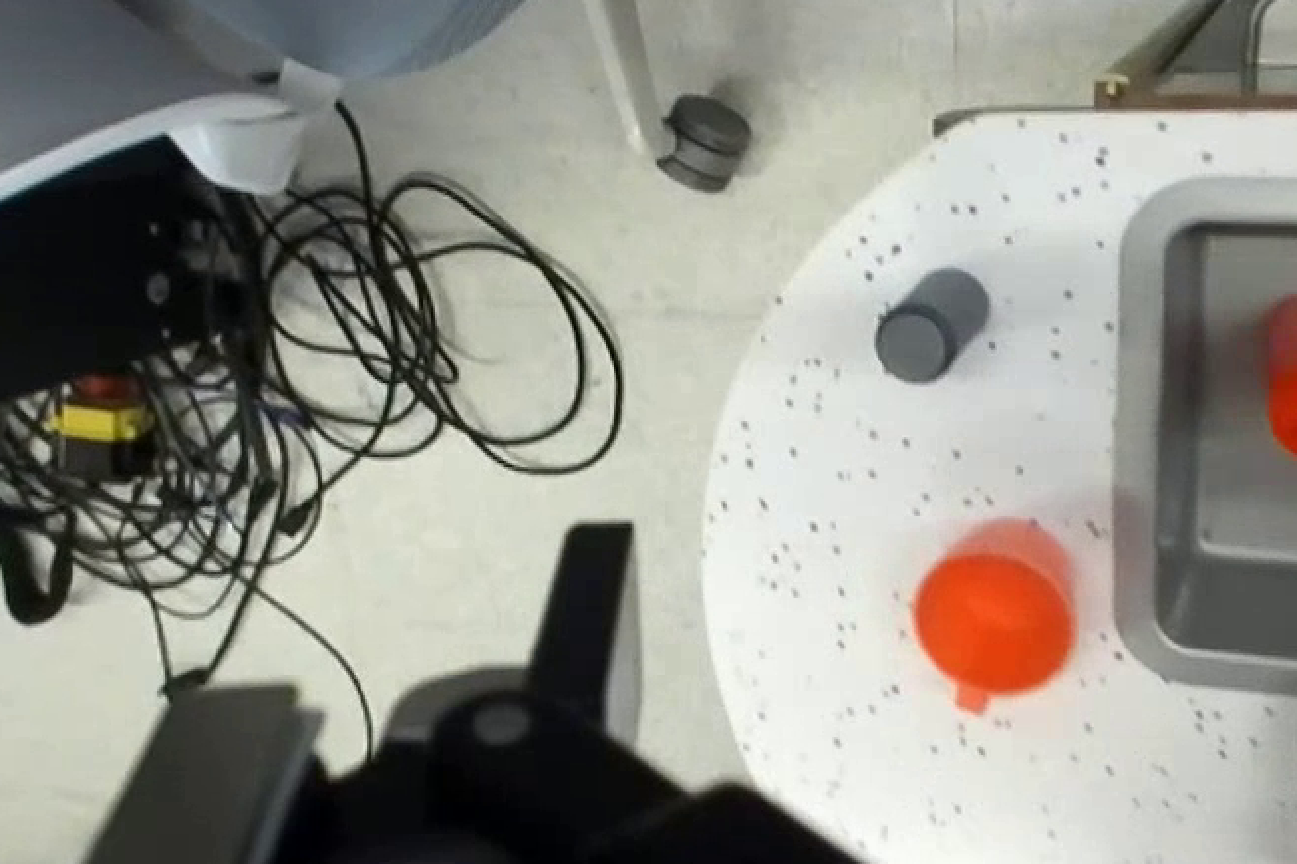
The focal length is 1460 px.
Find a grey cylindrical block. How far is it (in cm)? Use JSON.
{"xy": [928, 328], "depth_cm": 47.3}
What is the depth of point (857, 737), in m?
0.58
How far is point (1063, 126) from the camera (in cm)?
48.6
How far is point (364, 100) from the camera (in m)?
1.26
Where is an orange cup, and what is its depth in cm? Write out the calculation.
Location: (1000, 586)
Edge pixels: (929, 660), (1070, 566)
Size in pixels = √((1070 − 929)² + (660 − 566)²) = 169 px
True size ≈ 5.8 cm
Depth = focal length × true size / size in pixels = 1460 × 5.8 / 169 = 50.1 cm
